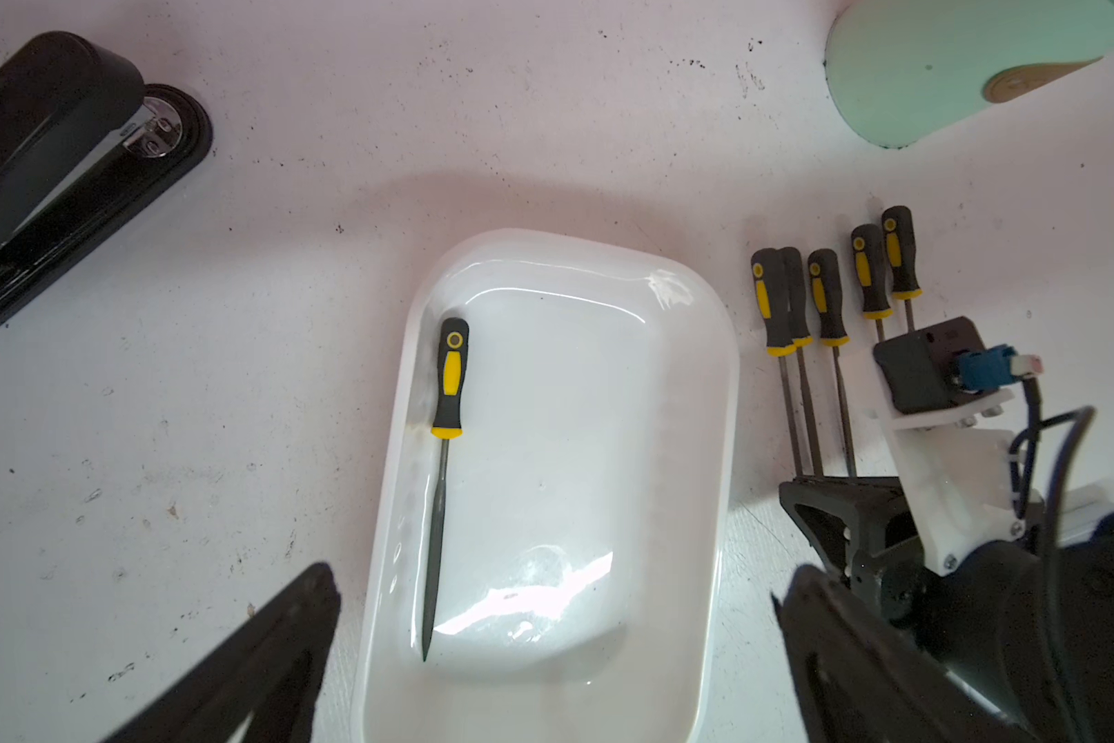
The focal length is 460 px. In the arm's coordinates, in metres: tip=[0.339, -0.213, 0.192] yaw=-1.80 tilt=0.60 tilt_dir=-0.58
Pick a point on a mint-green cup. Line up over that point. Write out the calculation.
Mint-green cup: at (1009, 3)
Where the gripper would land: (489, 450)
Offset right in the image ≈ 0.250 m
Offset up in the image ≈ 0.214 m
Image right, in the arm's axes = (cos(yaw), sin(yaw)) = (cos(-1.80), sin(-1.80)) = (-0.227, -0.974)
Image up, in the arm's axes = (-sin(yaw), cos(yaw)) = (0.974, -0.227)
Move = offset right * image right + offset up * image up = 0.250 * (-0.227, -0.974) + 0.214 * (0.974, -0.227) = (0.152, -0.292) m
New position = tip + move = (0.339, -0.213) + (0.152, -0.292) = (0.491, -0.505) m
Distance to move = sqrt(0.152^2 + (-0.292)^2) = 0.329 m
Already lined up (within 0.02 m)? 0.329 >= 0.02, so no
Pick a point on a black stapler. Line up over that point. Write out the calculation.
Black stapler: at (56, 119)
Where the gripper would land: (489, 450)
Offset right in the image ≈ -0.175 m
Offset up in the image ≈ 0.136 m
Image right, in the arm's axes = (cos(yaw), sin(yaw)) = (cos(-1.80), sin(-1.80)) = (-0.227, -0.974)
Image up, in the arm's axes = (-sin(yaw), cos(yaw)) = (0.974, -0.227)
Move = offset right * image right + offset up * image up = -0.175 * (-0.227, -0.974) + 0.136 * (0.974, -0.227) = (0.172, 0.140) m
New position = tip + move = (0.339, -0.213) + (0.172, 0.140) = (0.511, -0.073) m
Distance to move = sqrt(0.172^2 + 0.140^2) = 0.222 m
Already lined up (within 0.02 m)? 0.222 >= 0.02, so no
